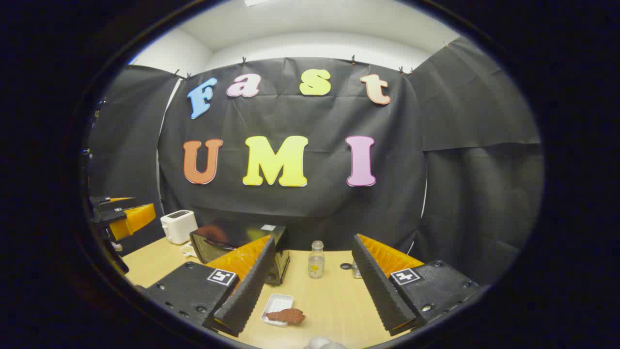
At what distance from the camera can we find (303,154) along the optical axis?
2.692 ft

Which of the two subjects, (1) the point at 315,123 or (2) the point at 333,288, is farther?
(1) the point at 315,123

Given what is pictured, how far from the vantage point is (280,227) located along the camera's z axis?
0.577 meters

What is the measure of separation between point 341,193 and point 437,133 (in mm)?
682

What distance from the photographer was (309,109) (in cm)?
81.3

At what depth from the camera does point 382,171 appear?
78.5 cm

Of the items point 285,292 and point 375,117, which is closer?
point 285,292

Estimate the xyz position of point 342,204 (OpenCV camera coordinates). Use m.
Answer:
(0.173, 0.158, 0.803)

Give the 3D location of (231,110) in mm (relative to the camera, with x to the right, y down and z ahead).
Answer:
(-497, -488, 801)

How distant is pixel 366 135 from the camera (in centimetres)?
78.1

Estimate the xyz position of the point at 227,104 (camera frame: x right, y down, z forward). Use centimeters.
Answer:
(-53.2, -54.1, 79.8)

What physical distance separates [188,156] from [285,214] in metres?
0.811

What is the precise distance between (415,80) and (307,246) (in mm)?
1436

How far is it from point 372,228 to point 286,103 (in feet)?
3.144

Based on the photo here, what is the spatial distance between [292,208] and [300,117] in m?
0.578

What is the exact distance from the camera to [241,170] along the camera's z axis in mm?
820

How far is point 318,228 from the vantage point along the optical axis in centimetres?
81.3

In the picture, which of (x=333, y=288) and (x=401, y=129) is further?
(x=401, y=129)

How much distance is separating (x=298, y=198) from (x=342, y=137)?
43.9 cm

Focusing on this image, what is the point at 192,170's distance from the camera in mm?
825

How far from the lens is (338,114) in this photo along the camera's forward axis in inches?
31.62
